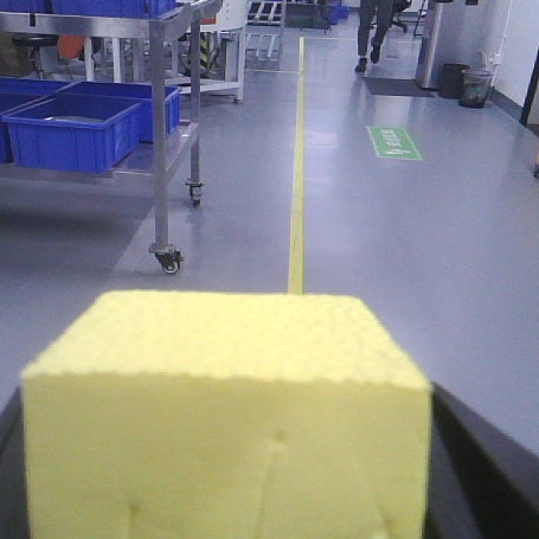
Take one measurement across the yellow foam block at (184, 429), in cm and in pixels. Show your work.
True span ≈ 5.1 cm
Endpoints: (24, 429), (430, 429)
Apparent span = 430 - 24 = 406 px
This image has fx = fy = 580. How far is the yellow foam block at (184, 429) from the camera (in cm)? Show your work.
Distance = focal length × true span / apparent span = 580 × 5.1 / 406 = 7.3 cm
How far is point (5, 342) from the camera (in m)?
1.733
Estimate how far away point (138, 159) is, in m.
2.123
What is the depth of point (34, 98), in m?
2.373
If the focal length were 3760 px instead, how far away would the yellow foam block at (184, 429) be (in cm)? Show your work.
Distance = focal length × true span / apparent span = 3760 × 5.1 / 406 = 47.2 cm
